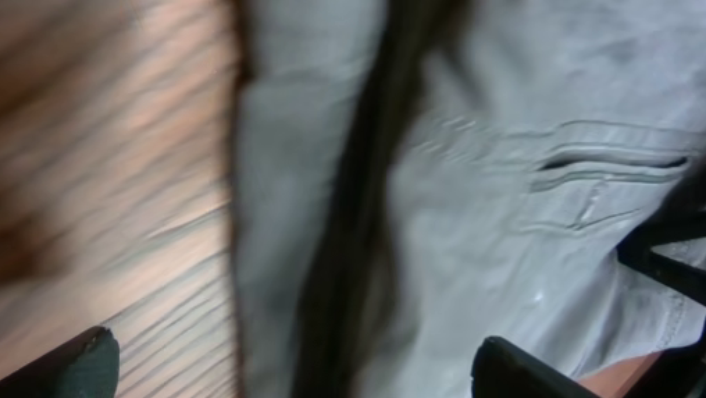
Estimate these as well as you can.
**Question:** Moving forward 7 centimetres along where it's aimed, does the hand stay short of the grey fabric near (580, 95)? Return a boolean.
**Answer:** true

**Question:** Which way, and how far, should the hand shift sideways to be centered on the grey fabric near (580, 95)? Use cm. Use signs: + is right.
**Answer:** +11.2

